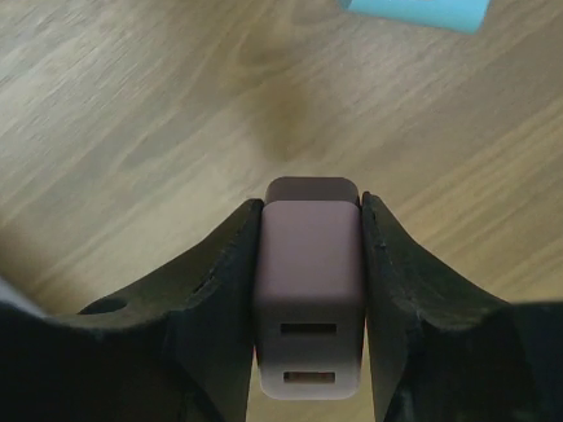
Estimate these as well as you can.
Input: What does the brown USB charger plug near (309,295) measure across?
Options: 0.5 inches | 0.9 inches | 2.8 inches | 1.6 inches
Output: 0.9 inches
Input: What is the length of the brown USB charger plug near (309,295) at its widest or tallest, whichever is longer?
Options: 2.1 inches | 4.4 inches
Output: 2.1 inches
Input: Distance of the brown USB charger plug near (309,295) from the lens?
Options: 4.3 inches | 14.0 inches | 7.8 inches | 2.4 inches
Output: 4.3 inches
